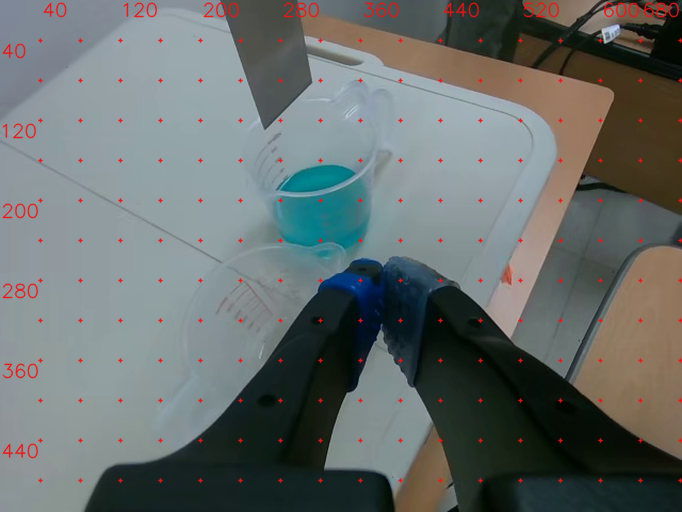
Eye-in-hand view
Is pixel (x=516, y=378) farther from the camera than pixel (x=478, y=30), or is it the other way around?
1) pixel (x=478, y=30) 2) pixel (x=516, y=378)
1
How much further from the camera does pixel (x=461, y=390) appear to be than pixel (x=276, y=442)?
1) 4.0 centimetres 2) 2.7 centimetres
2
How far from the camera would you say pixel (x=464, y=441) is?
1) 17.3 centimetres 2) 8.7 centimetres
2
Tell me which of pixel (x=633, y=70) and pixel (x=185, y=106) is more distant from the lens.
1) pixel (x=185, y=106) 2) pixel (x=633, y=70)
2
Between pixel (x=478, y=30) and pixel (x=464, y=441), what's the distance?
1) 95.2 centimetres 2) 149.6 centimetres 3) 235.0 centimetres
2
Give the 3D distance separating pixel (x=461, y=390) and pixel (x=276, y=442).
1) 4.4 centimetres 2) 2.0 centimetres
1
